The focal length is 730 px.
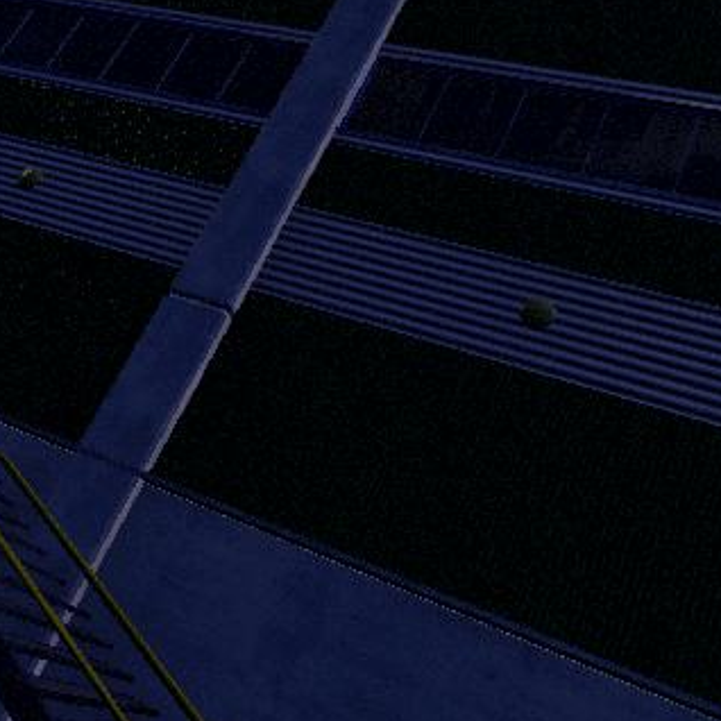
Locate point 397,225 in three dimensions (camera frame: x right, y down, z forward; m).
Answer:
(0.44, -1.77, 10.23)

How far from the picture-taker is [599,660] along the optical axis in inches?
277

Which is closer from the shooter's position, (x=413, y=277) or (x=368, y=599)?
(x=368, y=599)

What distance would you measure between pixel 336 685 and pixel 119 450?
3.84 meters

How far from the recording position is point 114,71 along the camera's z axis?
41.4 ft

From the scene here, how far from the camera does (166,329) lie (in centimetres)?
947

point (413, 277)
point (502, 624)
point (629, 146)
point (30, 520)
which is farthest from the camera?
point (629, 146)

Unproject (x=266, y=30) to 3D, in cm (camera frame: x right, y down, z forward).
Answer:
(-163, -532, 1246)

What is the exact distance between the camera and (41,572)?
734cm

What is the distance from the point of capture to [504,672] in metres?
7.28

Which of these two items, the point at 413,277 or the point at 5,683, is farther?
the point at 413,277

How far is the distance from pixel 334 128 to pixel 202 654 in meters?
7.63

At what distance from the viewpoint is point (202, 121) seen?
1160cm

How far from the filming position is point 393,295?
31.7ft

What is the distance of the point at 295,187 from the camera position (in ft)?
34.4

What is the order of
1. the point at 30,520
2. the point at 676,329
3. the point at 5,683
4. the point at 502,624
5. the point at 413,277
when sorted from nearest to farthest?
the point at 5,683 < the point at 502,624 < the point at 30,520 < the point at 676,329 < the point at 413,277

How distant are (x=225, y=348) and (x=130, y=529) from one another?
2.66 m

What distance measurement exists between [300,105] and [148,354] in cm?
453

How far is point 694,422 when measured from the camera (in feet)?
27.8

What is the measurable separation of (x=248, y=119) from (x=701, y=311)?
6.94 metres

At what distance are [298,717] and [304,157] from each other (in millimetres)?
7467

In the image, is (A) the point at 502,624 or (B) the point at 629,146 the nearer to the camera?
(A) the point at 502,624

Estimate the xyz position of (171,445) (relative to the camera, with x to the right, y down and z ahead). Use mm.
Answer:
(-2410, 1085, 8859)
